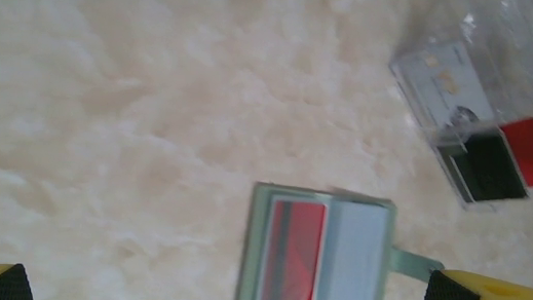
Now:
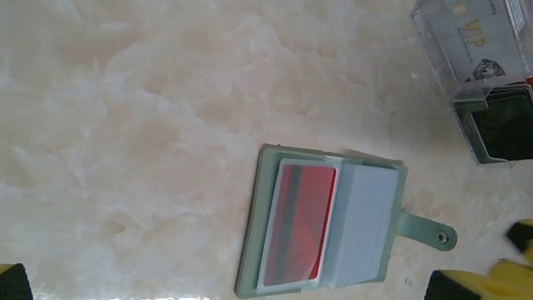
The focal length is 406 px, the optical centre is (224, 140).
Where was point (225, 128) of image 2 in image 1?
[222, 168]
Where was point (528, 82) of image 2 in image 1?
[500, 128]
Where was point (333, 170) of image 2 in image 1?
[322, 206]
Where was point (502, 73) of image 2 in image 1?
[476, 119]
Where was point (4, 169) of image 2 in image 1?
[34, 199]
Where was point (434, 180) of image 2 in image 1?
[426, 219]
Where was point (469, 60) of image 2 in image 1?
[445, 106]
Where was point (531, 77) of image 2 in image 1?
[503, 123]
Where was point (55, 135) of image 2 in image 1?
[77, 171]
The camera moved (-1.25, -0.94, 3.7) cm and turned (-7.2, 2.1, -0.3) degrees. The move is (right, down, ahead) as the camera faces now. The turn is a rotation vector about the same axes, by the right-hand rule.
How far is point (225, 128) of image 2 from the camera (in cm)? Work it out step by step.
In image 1: (222, 168)
Lens distortion: small
Corrected for the turn = (222, 168) rotated by (7.2, -2.1, 0.3) degrees = (207, 117)
Shift in x = 207 − 225 = -18 px
Pixels from centre = 207 − 224 = -17 px
Depth = (focal length × move right − pixels from centre × move ahead) ÷ shift = (406 × (-1.25) − (-17) × 3.7) ÷ (-18) = (-507.5 − (-62.9)) ÷ (-18) = -444.6 ÷ (-18) = 24.7 cm
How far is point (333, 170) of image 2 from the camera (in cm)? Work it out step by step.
In image 1: (322, 206)
Lens distortion: small
Corrected for the turn = (322, 206) rotated by (7.2, -2.1, 0.3) degrees = (305, 155)
Shift in x = 305 − 333 = -28 px
Pixels from centre = 305 − 224 = 81 px
Depth = (focal length × move right − pixels from centre × move ahead) ÷ shift = (406 × (-1.25) − 81 × 3.7) ÷ (-28) = (-507.5 − 299.7) ÷ (-28) = -807.2 ÷ (-28) = 28.8 cm
